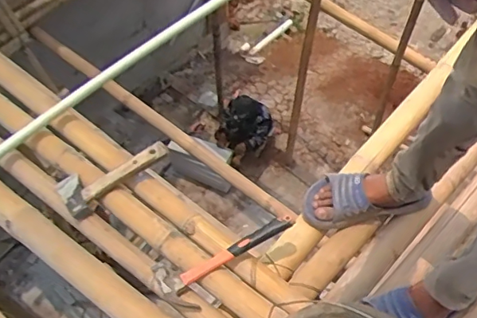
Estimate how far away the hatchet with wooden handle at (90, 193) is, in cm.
105.3
